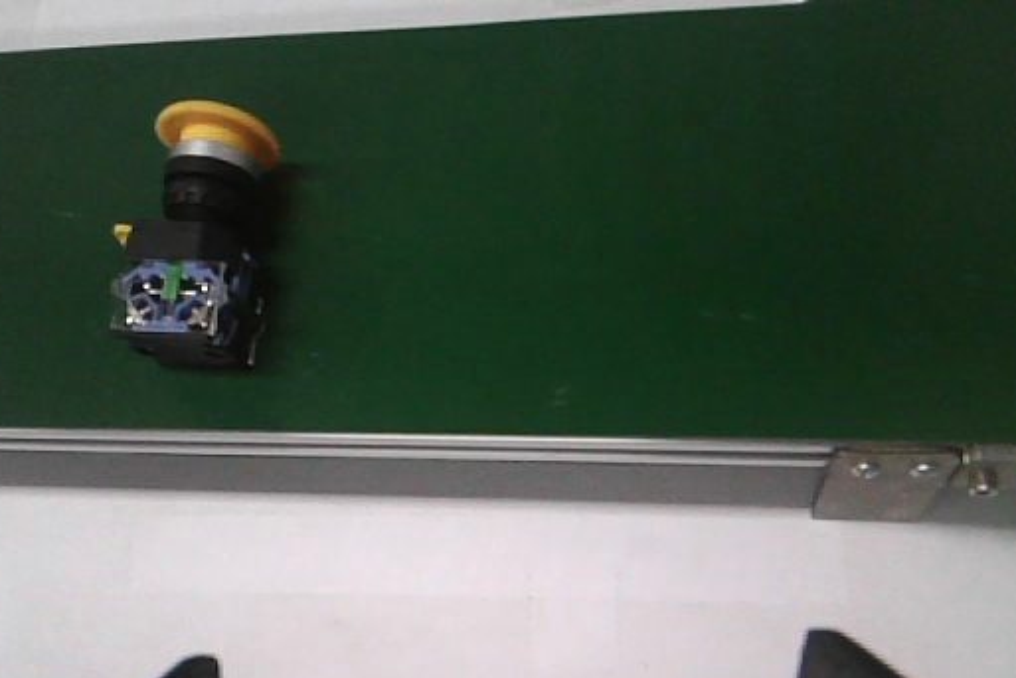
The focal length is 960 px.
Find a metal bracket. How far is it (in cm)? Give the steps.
Position in the image: (884, 483)
Endpoints: (824, 481), (948, 485)
Size in the image = √((948 − 824)² + (485 − 481)²) = 124 px
Real size ≈ 3.5 cm
Distance = focal length × real size ÷ size in the image = 960 × 3.5 ÷ 124 = 27.1 cm
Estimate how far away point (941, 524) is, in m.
0.322
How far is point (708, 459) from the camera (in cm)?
28.5
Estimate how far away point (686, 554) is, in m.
0.335
